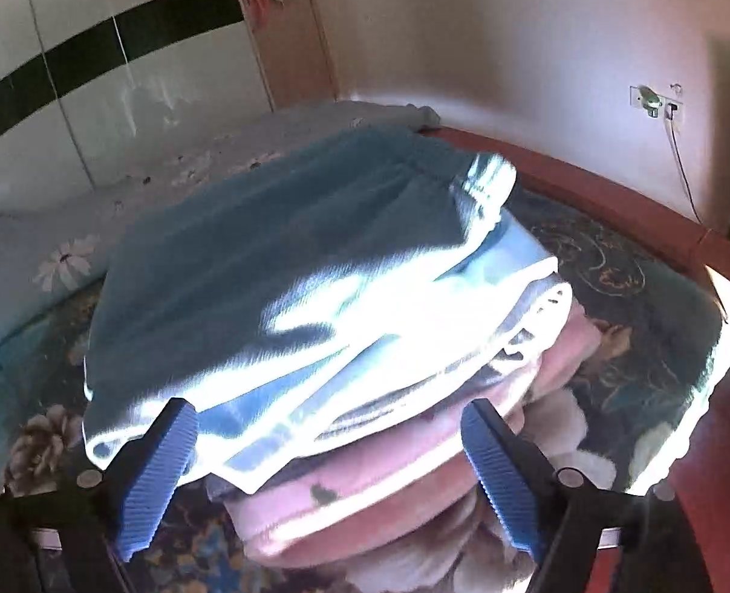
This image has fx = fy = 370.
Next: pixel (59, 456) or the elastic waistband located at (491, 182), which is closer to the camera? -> the elastic waistband located at (491, 182)
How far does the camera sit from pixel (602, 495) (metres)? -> 0.061 m
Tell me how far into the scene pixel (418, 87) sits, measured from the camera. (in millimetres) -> 2372 mm
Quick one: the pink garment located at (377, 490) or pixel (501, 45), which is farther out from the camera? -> pixel (501, 45)
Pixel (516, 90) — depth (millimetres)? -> 1672 mm
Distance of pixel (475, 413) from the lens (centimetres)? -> 10.3 cm
